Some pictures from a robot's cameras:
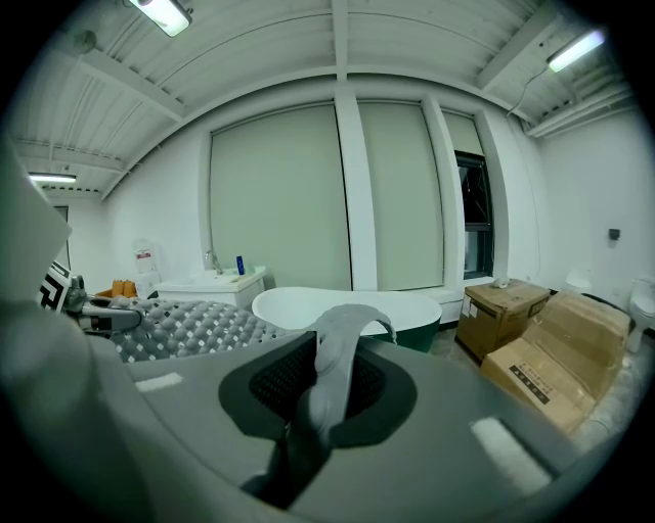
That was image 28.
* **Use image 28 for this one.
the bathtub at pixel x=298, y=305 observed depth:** 1.15 meters
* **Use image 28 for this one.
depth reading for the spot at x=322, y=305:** 1.18 meters
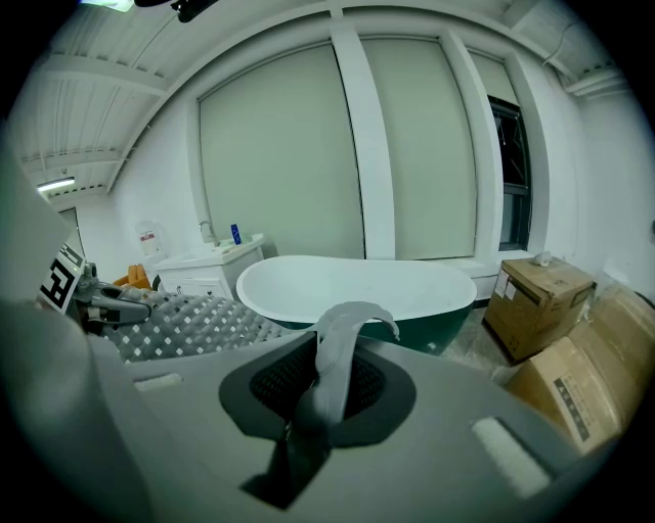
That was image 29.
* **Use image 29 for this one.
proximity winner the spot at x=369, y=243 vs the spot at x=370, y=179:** the spot at x=370, y=179
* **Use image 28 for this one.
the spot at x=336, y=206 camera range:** 1.32 meters
